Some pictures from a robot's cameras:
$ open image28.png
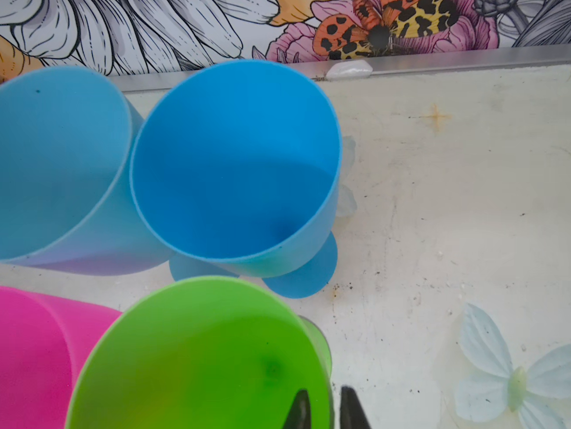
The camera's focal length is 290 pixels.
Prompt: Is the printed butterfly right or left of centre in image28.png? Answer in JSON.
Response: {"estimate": "right"}

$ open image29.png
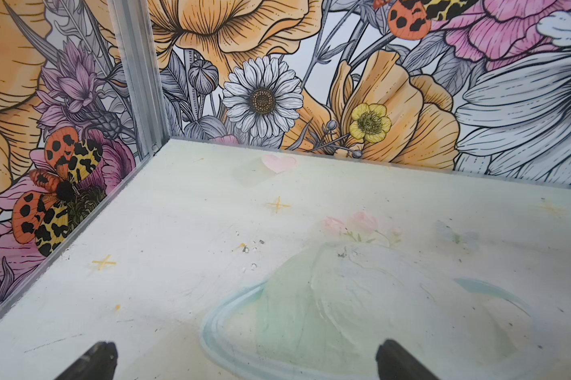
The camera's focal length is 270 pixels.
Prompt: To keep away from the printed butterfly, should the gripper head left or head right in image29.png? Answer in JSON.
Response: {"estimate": "right"}

